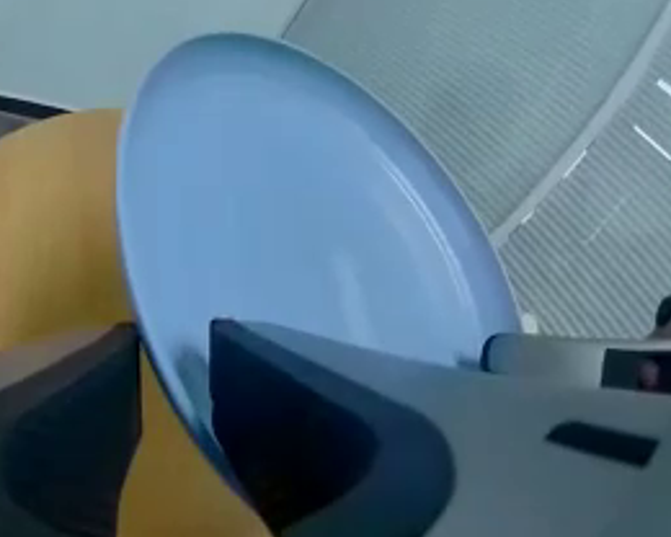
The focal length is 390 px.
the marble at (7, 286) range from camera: Not found.
